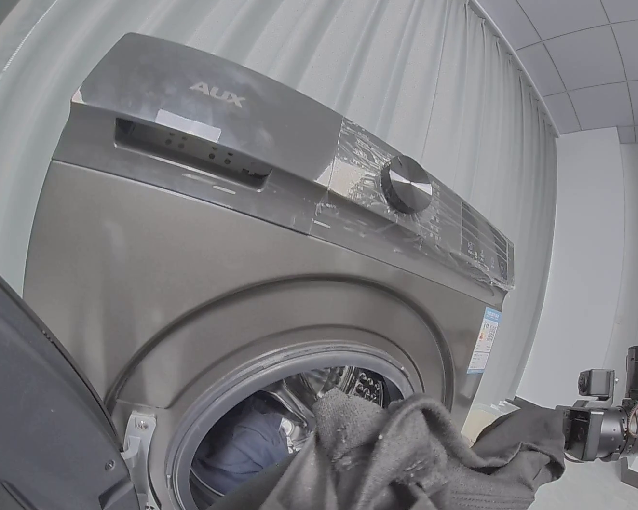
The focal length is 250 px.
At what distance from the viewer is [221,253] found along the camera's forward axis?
184mm

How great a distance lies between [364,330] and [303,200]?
0.148 metres

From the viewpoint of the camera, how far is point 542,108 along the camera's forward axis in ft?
5.648

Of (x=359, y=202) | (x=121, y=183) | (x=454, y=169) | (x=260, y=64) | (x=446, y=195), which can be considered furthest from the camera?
(x=454, y=169)

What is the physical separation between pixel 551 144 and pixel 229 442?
3.315 meters

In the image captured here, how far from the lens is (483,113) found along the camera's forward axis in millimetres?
1219

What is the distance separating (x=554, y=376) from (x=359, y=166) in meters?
2.580

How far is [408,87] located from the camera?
0.985m

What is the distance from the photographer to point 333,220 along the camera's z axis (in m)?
0.218

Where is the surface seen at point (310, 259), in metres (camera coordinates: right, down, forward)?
(-0.008, 0.003, 0.213)

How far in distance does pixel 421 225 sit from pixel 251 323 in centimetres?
19.7

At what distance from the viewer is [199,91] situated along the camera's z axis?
166 mm

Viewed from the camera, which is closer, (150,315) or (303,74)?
(150,315)

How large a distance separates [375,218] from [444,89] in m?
1.327

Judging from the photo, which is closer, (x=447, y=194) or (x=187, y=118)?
(x=187, y=118)

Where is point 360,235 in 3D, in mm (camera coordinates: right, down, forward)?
(38, -18, 230)

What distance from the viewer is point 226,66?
0.179m

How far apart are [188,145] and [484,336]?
45.7cm

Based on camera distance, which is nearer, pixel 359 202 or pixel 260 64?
pixel 359 202

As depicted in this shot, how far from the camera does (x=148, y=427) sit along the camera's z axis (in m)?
0.162

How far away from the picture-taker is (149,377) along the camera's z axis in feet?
0.554

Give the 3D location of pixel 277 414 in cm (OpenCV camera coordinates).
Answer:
(-10.1, 35.8, 49.3)

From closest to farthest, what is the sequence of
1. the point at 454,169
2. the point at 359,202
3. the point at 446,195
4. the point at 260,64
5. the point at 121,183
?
the point at 121,183 < the point at 359,202 < the point at 446,195 < the point at 260,64 < the point at 454,169
